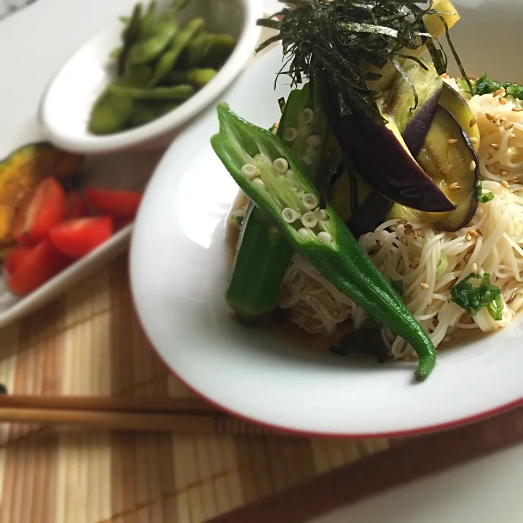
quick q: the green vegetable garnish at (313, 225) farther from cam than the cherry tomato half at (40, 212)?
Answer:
No
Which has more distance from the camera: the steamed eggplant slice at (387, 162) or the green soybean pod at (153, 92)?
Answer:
green soybean pod
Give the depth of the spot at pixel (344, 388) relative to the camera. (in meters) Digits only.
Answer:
0.224
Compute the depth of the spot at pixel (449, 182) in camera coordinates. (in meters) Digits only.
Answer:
0.248
